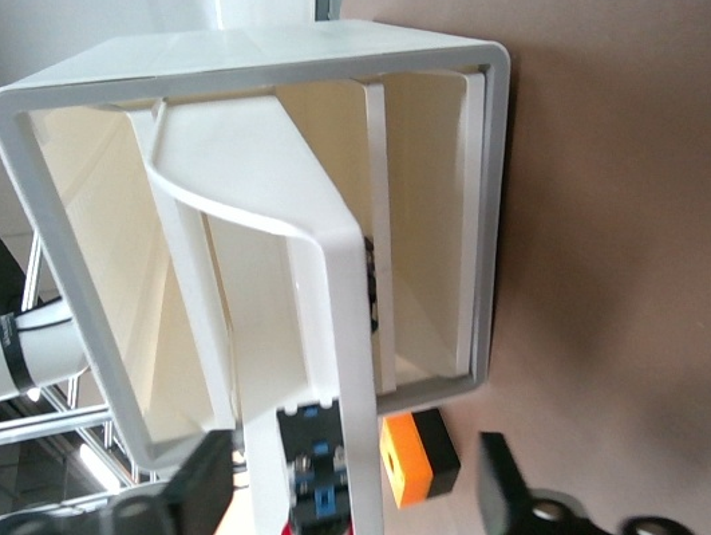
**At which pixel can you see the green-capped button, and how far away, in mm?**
Green-capped button not visible.

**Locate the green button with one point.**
Not visible.

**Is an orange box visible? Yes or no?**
Yes.

